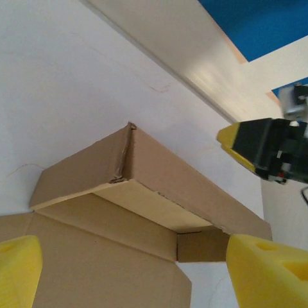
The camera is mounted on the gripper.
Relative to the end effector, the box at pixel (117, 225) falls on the left.
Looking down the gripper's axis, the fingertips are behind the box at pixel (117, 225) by 219 millimetres.
